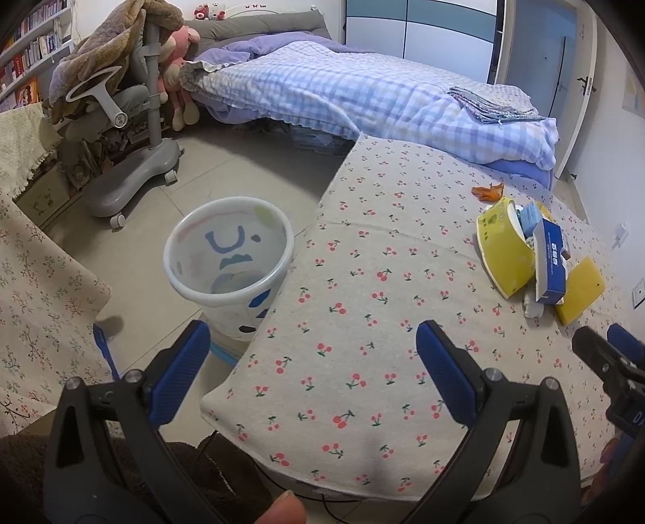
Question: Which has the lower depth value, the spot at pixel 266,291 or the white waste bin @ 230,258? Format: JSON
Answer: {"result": "spot at pixel 266,291"}

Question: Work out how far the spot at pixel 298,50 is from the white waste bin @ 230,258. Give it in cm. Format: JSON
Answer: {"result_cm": 129.5}

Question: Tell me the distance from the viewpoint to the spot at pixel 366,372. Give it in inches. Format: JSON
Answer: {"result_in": 7.8}

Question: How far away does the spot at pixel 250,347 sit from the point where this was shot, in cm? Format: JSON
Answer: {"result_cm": 23.2}

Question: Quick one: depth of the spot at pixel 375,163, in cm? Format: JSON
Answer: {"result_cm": 43.9}

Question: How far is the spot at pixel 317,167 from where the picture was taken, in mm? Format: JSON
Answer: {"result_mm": 1002}

